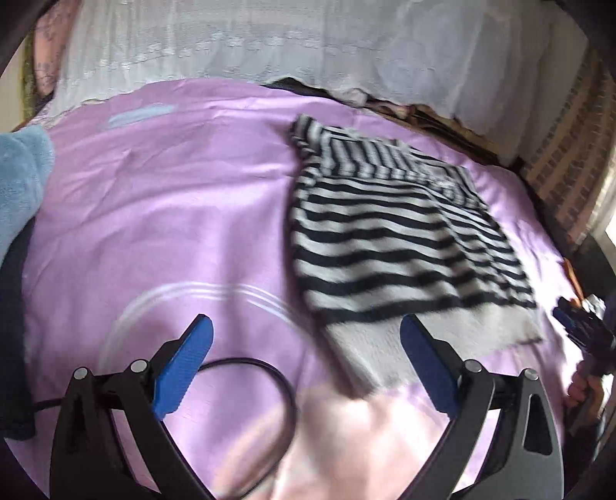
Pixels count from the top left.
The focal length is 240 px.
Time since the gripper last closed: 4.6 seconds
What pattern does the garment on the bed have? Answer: It has dark and light stripes, with a plain light grey section at one end.
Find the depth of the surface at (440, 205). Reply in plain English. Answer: Looks like 12.6 inches.
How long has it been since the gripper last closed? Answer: It has been 4.6 seconds.
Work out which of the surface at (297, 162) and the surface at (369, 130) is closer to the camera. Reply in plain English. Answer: It's the surface at (297, 162).
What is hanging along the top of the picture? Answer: It is a sheer, whitish curtain.
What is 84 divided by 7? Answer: 12
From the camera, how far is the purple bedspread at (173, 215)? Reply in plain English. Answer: It's 6.8 inches away.
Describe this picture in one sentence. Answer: A striped garment is spread out on a light purple bed cover, with two blue-padded gripper fingers in the foreground and a pale curtain behind.
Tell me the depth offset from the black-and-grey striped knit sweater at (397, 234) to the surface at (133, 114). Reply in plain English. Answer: by 3.5 inches
